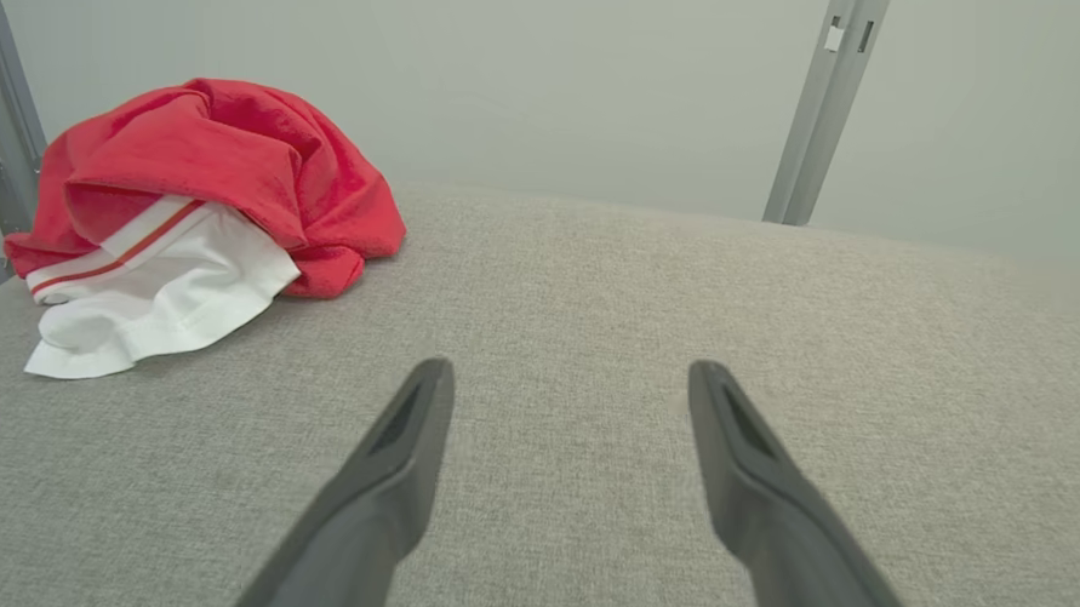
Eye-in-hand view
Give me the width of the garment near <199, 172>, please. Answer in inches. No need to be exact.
roughly 4 inches

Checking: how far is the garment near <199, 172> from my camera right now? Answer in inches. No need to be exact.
roughly 9 inches

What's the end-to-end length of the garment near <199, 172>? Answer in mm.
roughly 175 millimetres

